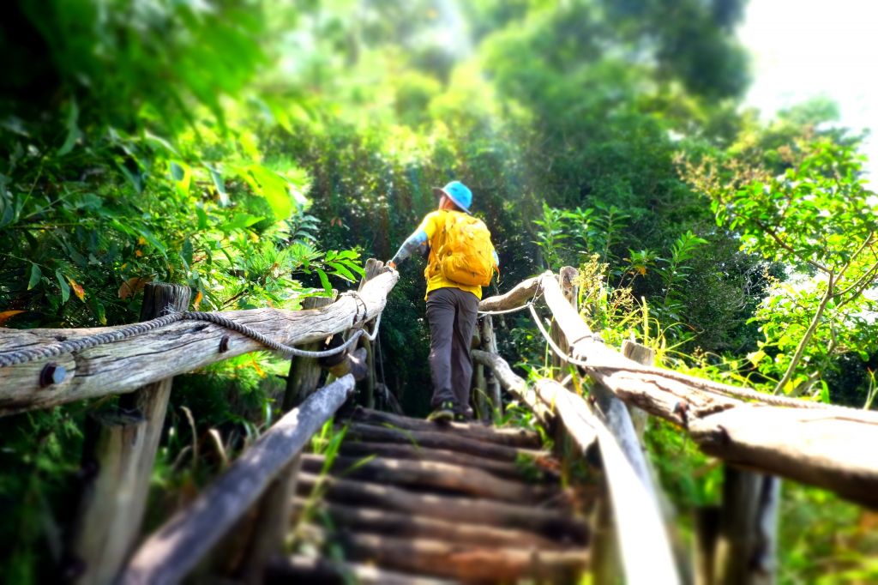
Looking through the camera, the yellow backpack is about 4.80 meters away.
